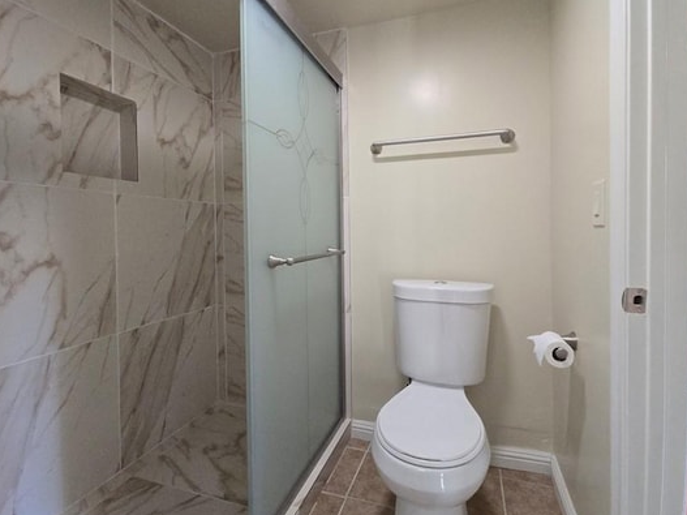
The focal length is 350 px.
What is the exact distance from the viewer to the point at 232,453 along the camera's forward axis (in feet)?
5.66

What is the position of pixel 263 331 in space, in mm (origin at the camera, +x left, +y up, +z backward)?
(254, -238, -1161)

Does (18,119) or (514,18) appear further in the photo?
(514,18)

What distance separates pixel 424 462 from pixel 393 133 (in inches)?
52.6

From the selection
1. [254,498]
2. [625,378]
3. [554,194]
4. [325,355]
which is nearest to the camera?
[625,378]

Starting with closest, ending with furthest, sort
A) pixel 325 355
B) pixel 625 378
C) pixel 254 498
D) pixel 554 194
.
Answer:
pixel 625 378
pixel 254 498
pixel 554 194
pixel 325 355

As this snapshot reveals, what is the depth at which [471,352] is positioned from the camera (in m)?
1.41

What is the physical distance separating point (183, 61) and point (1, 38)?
2.61ft

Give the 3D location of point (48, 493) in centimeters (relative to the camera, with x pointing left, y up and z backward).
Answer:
(104, -83, -134)

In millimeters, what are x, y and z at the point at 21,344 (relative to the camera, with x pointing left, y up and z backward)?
(1083, -291, -1251)

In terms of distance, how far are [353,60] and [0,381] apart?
6.11 feet

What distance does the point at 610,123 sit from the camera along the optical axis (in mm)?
804

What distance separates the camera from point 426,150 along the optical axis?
62.5 inches

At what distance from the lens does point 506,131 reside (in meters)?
1.42

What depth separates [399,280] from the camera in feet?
5.10

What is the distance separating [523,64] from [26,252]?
2.05 metres

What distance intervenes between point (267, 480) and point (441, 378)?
0.73m

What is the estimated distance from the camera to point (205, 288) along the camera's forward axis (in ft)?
6.64

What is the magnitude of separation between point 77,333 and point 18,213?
48cm

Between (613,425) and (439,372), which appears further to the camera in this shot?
(439,372)

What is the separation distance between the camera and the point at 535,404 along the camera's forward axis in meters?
1.53

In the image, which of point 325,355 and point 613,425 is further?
point 325,355

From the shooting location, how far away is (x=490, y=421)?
1604 millimetres
